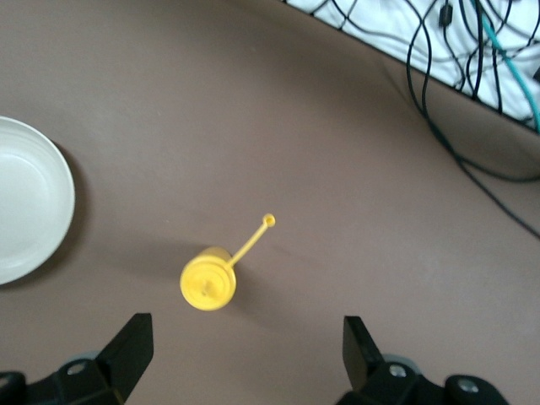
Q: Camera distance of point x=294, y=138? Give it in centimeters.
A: approx. 44.7cm
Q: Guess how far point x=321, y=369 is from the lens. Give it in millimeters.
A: approx. 425mm
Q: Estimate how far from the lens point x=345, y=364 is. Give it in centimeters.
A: approx. 14.2cm
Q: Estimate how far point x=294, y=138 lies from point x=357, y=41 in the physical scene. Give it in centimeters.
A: approx. 17.3cm
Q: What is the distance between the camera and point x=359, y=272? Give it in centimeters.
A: approx. 44.4cm
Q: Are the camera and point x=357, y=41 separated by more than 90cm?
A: no
